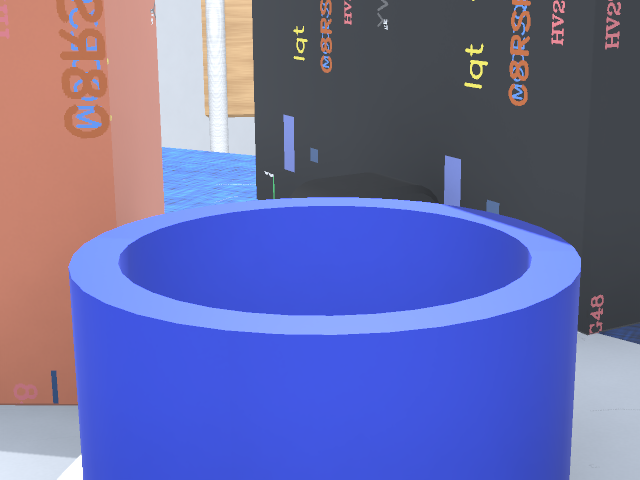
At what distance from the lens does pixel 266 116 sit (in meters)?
0.45

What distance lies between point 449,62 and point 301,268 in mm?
119

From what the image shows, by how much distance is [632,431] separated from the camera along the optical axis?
0.789ft

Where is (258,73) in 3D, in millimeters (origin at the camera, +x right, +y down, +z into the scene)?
(-25, -68, 452)

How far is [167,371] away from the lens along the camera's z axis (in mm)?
169

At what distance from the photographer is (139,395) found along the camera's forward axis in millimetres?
173

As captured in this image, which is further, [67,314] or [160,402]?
[67,314]

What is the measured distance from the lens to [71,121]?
0.24m

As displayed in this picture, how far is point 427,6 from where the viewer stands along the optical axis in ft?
1.13

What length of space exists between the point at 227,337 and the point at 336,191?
6.58 inches

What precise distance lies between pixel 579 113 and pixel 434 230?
0.08 meters

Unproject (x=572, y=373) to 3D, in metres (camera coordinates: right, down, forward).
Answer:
(0.044, 0.023, 0.193)

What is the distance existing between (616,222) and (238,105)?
1.37 metres

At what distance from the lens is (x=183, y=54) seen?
386.4 centimetres

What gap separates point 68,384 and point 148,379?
0.09 meters

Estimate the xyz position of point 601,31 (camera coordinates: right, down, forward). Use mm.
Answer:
(72, -53, 280)

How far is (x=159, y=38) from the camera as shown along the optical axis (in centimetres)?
377.1

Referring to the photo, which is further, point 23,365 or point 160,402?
point 23,365

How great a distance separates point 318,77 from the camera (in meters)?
0.41

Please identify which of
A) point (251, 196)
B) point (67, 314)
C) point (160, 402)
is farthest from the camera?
point (251, 196)

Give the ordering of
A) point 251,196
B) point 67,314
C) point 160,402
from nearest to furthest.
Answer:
point 160,402
point 67,314
point 251,196

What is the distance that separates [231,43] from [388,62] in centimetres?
128.0

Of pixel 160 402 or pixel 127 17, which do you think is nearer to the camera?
pixel 160 402
